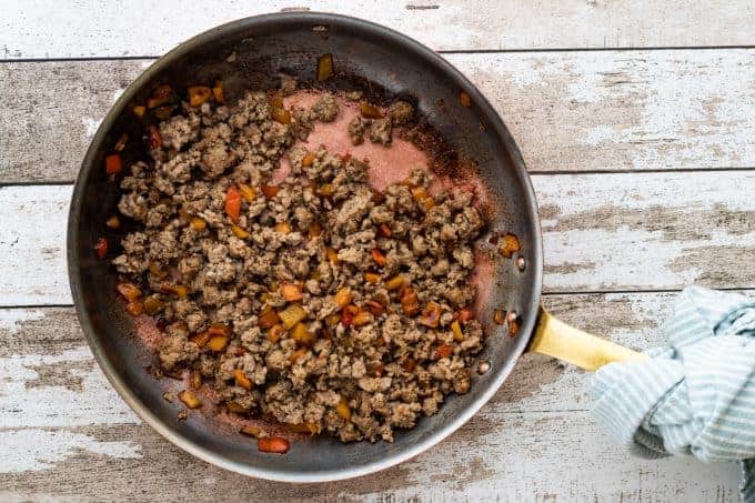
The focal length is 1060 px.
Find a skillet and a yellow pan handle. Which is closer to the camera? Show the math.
Skillet: at (454, 146), depth ~ 73.9 cm
Yellow pan handle: at (576, 344), depth ~ 66.3 cm
Compare the depths: 66.3 < 73.9
Closer to the camera: yellow pan handle
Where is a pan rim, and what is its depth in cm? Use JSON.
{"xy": [200, 449], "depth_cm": 69.3}
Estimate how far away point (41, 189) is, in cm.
73.0
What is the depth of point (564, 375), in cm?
74.8
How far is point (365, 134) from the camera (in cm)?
73.6
